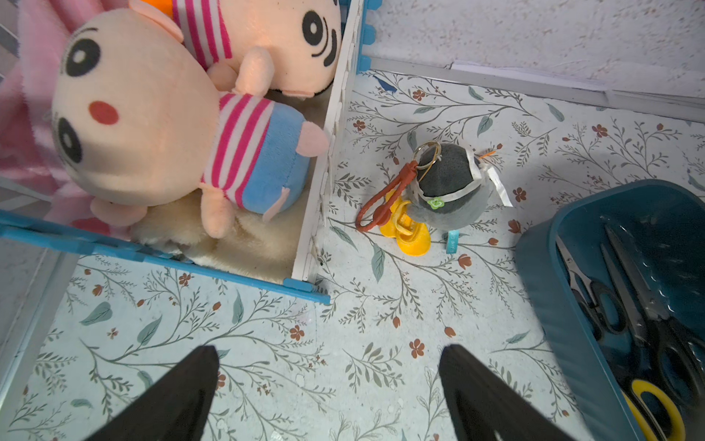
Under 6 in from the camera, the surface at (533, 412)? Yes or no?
yes

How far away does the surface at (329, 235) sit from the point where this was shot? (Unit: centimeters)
28.3

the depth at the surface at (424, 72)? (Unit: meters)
0.346

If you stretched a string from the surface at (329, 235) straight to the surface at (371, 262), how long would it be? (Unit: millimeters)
55

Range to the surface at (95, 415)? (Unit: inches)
9.4

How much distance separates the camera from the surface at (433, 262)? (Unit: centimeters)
27.4

